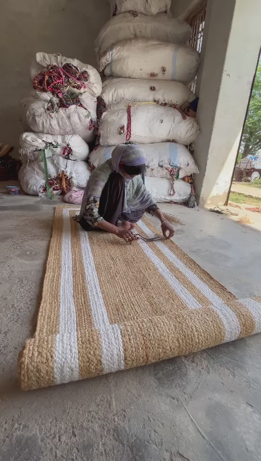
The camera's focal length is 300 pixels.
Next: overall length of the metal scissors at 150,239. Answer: 0.8 ft
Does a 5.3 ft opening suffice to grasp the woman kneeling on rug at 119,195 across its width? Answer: yes
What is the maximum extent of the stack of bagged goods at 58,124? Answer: 5.6 ft
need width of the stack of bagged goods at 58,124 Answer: 2.9 ft
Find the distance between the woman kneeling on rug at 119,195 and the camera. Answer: 7.6 ft
